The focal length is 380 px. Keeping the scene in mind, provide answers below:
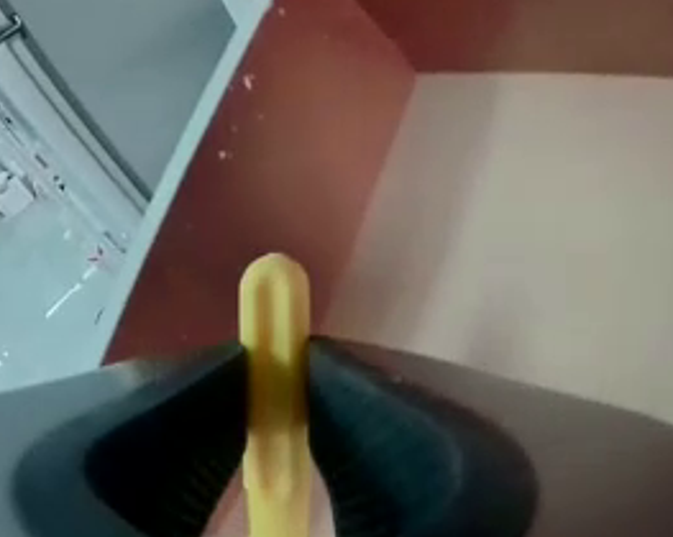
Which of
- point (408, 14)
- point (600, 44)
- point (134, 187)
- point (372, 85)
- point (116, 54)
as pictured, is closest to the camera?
point (600, 44)

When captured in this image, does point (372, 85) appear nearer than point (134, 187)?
Yes

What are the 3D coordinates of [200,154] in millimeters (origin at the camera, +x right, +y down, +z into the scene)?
(-43, -35, 113)

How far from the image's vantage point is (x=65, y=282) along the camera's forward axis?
133.8 cm

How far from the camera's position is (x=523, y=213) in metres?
0.140

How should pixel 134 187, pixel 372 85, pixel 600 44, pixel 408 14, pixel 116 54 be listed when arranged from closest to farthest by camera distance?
pixel 600 44, pixel 408 14, pixel 372 85, pixel 116 54, pixel 134 187

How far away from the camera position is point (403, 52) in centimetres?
16.2

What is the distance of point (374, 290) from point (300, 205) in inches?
1.92

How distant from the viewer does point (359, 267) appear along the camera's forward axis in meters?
0.174

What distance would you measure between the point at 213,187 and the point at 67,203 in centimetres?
91.8

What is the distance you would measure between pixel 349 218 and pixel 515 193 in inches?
2.72

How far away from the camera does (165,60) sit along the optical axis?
40.9 cm

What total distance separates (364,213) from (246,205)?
0.063 m

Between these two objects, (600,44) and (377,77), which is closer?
(600,44)

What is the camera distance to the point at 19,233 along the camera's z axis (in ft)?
5.900

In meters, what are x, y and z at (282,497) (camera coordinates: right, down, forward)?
(-0.016, 0.077, 0.127)

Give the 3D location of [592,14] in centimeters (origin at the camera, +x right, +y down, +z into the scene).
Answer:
(9.0, -7.7, 10.1)

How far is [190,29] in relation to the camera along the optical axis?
418 mm

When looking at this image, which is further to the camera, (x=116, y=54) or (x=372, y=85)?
(x=116, y=54)

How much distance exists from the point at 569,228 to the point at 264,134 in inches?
4.42

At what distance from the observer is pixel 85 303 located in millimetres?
1221

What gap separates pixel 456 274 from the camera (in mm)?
150

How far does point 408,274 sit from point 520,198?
2.08 inches
